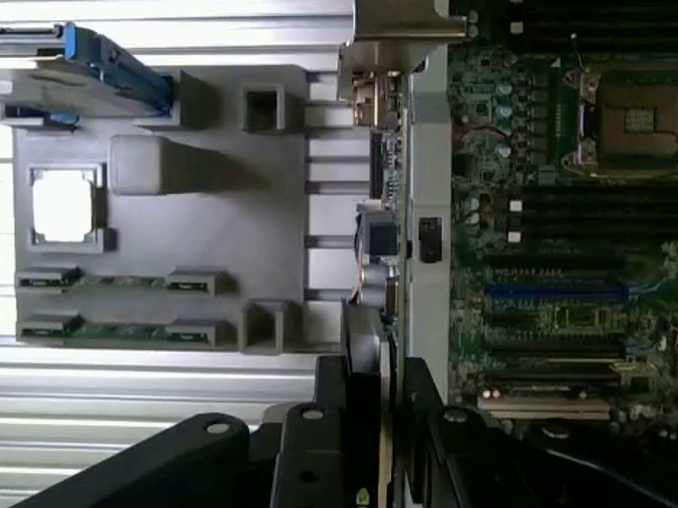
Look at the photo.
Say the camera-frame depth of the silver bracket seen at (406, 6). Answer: About 4.7 inches
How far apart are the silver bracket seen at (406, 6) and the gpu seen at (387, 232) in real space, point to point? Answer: About 2.2 inches
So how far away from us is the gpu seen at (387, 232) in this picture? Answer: About 6.0 inches
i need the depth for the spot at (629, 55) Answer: About 14.7 inches
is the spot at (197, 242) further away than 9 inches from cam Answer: Yep
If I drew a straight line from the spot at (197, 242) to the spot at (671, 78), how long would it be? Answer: About 13.6 inches
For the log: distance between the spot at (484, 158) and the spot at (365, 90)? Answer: About 10.3 inches
